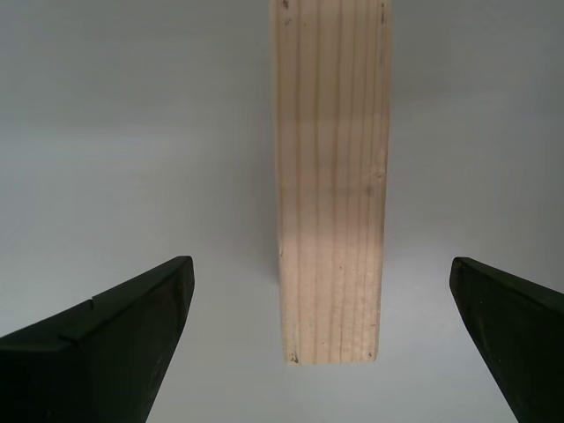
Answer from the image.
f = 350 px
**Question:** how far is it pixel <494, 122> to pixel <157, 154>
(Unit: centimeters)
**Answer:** 17.5 centimeters

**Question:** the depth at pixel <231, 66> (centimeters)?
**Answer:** 17.0 centimeters

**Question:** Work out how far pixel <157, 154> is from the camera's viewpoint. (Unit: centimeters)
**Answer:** 18.1 centimeters

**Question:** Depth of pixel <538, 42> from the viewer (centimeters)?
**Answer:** 16.5 centimeters

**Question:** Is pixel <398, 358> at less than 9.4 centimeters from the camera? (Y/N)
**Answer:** N

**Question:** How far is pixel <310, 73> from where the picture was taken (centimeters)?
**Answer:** 10.0 centimeters

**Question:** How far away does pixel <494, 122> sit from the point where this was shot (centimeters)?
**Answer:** 17.5 centimeters

